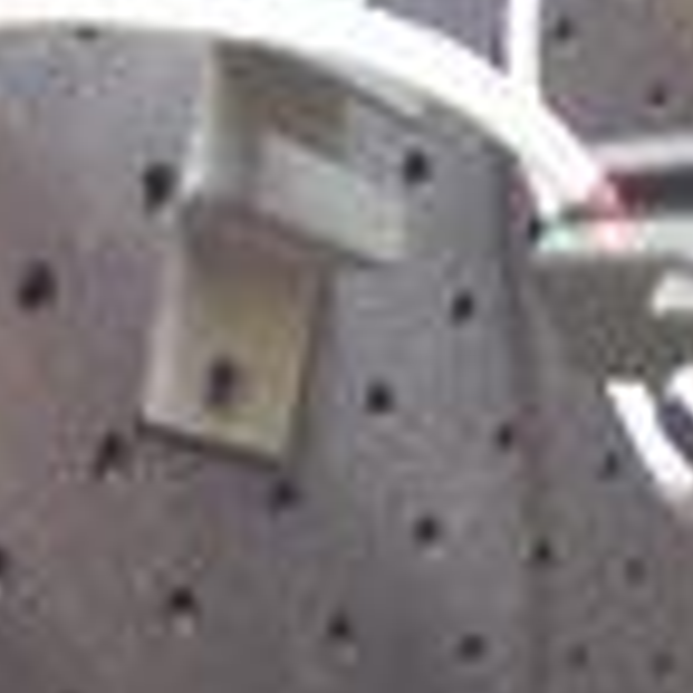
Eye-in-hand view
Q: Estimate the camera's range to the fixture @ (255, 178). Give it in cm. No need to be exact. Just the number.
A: 14
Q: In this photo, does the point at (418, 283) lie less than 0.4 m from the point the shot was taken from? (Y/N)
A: Y
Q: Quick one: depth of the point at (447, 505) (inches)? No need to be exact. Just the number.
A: 8
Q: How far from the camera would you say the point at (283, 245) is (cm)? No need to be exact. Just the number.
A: 17
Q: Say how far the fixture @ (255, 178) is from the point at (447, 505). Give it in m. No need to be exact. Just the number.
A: 0.08
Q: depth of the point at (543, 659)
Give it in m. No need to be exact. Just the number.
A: 0.22
